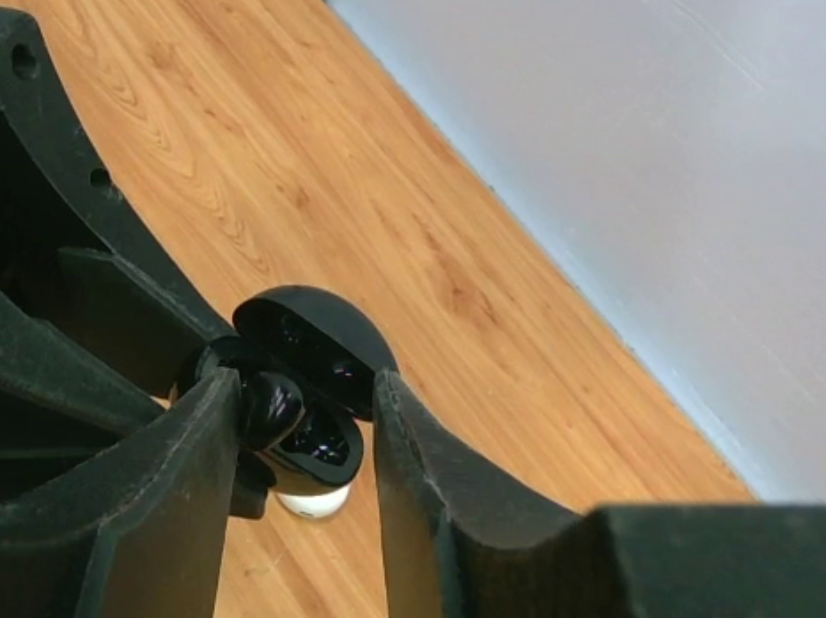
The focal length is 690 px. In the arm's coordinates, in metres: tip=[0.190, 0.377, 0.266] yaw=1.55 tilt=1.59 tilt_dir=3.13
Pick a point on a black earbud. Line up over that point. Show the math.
Black earbud: pixel (270, 406)
Where the gripper would land: (288, 407)
Gap right in the picture ≈ -0.005 m
Gap up in the picture ≈ -0.001 m
Picture right, in the arm's axes = (cos(yaw), sin(yaw)) = (cos(1.55), sin(1.55)) = (0.021, 1.000)
Picture up, in the arm's axes = (-sin(yaw), cos(yaw)) = (-1.000, 0.021)
Move = gap right × picture right + gap up × picture up = -0.005 × (0.021, 1.000) + (-0.001) × (-1.000, 0.021) = (0.001, -0.005) m
New position = tip + move = (0.190, 0.377) + (0.001, -0.005) = (0.191, 0.372) m
Length of the move = √(0.001² + (-0.005)²) = 0.005 m
Lined up before the move (within 0.02 m)? 0.005 < 0.02, so yes
